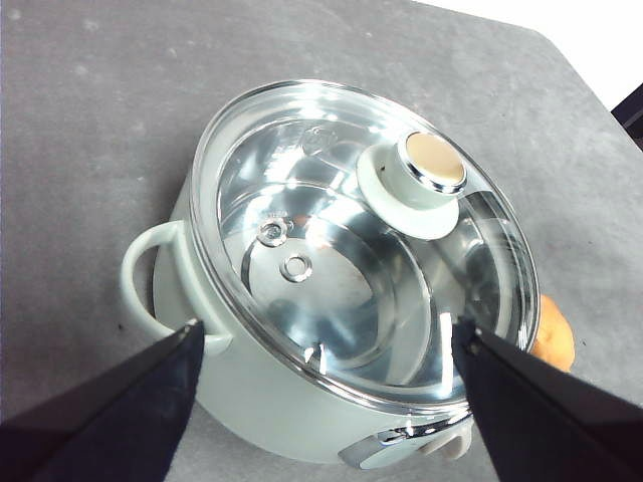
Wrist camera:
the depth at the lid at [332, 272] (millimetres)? 405 mm.
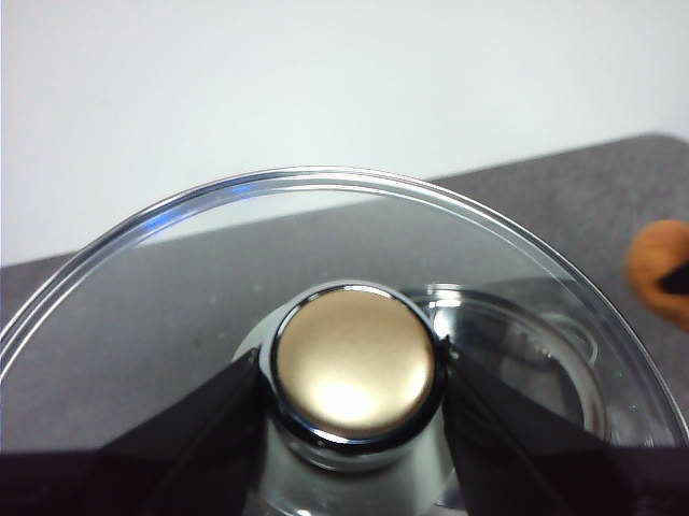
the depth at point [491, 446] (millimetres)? 90 mm.
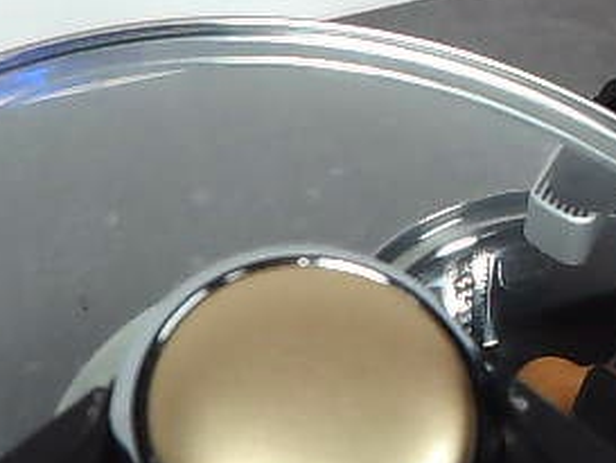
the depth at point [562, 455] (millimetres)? 105 mm.
